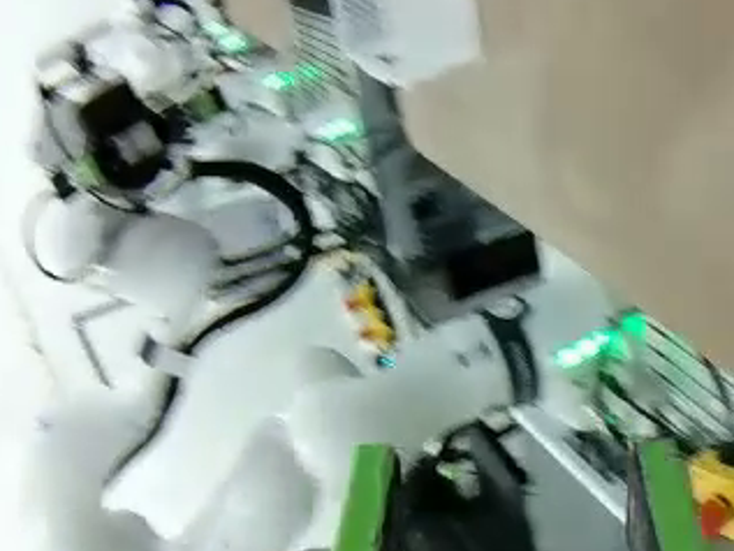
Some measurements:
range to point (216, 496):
35.4 inches
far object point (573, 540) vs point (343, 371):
point (573, 540)
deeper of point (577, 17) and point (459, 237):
point (459, 237)
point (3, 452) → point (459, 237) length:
143.1 inches
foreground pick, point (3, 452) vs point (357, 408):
point (357, 408)
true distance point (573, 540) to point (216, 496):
23.4 inches
